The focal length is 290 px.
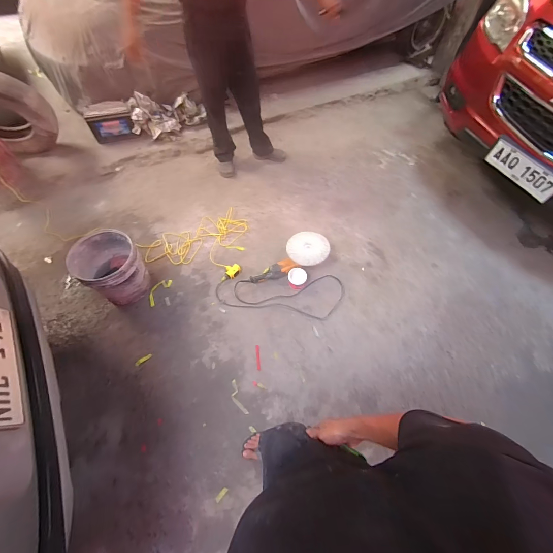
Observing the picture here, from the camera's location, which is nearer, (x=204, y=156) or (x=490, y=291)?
(x=490, y=291)

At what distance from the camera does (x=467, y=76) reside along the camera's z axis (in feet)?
5.212

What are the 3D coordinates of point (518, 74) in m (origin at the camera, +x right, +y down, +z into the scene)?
(1.302, -1.087, 1.511)

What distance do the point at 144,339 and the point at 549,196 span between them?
217.8cm

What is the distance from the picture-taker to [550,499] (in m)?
0.185

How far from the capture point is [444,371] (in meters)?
1.455

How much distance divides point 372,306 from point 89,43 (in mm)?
2390

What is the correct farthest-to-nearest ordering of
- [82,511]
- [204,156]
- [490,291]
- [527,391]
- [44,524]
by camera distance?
[204,156] > [490,291] > [527,391] > [82,511] > [44,524]

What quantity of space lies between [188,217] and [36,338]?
107.2 cm

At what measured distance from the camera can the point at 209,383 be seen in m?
1.420

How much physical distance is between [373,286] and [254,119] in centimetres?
132.0

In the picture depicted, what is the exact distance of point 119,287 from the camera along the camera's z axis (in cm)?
146.6

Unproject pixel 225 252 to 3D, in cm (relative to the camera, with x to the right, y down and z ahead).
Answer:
(-30.4, -14.7, 177.0)

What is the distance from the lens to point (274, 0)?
200.7 centimetres

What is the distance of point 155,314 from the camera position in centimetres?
159.5

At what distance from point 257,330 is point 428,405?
910 mm

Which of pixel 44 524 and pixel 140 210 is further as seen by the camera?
pixel 140 210

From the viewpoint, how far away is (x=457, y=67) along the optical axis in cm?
165.0

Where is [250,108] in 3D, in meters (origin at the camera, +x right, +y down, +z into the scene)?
(-0.163, -1.056, 1.825)

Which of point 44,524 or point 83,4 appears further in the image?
point 83,4

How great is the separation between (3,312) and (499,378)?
212.0 centimetres

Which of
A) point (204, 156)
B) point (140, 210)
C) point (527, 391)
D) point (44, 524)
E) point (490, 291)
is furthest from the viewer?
point (204, 156)

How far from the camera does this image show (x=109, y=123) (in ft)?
6.808
